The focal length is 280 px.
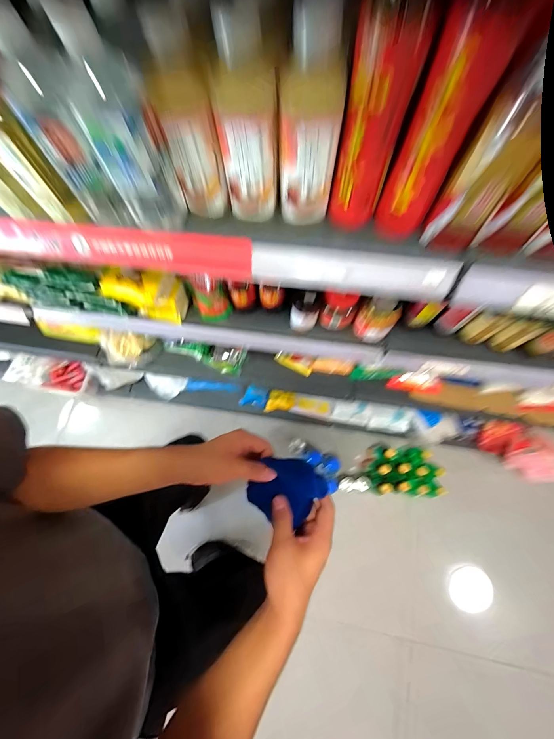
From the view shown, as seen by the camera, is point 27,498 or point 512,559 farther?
point 512,559

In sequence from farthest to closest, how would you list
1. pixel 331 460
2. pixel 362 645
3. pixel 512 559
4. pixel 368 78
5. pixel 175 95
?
1. pixel 512 559
2. pixel 362 645
3. pixel 331 460
4. pixel 175 95
5. pixel 368 78

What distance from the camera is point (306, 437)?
48.87 inches

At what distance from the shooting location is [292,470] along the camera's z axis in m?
0.373

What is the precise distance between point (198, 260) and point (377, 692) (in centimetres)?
156.8

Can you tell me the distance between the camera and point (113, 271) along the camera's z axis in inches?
21.20

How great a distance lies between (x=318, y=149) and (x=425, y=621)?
4.439 ft

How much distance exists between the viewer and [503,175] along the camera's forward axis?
29.3cm

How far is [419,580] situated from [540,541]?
4.085ft

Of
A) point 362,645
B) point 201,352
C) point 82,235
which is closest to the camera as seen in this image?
point 82,235

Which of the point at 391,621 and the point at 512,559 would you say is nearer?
the point at 391,621

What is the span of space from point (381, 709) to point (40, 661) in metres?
1.367

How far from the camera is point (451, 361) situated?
0.640 meters

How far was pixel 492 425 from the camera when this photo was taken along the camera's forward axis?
1.019 metres

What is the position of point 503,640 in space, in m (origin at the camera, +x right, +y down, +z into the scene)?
(1.050, 1.263, 1.287)

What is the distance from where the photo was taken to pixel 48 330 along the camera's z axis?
902mm

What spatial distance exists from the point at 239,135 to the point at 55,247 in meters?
0.335

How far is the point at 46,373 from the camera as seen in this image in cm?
112.2

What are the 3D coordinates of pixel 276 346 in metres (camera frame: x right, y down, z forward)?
(-0.004, -0.053, 0.703)

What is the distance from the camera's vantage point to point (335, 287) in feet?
1.389

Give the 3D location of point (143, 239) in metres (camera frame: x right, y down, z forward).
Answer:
(-0.188, -0.180, 0.405)

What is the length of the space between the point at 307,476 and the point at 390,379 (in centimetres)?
62.4
